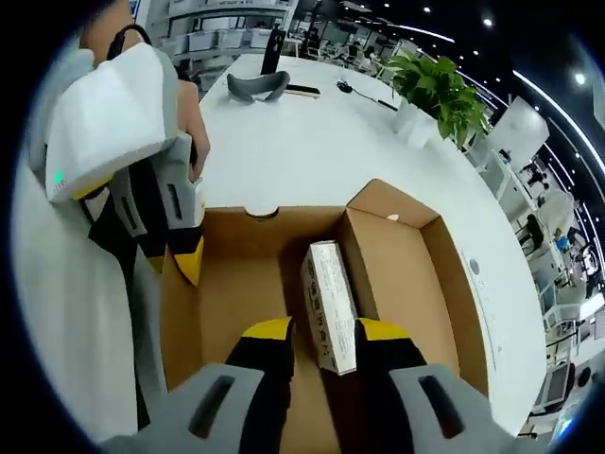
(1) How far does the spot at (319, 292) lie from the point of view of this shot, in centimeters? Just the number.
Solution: 16.1
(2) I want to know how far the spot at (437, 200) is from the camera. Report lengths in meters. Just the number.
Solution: 0.419
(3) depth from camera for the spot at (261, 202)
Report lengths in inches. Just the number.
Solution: 10.6
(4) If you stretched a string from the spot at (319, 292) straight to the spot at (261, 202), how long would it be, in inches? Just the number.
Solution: 6.4
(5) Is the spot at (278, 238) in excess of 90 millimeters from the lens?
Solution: Yes
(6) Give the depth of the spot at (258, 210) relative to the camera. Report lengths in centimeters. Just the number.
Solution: 26.2
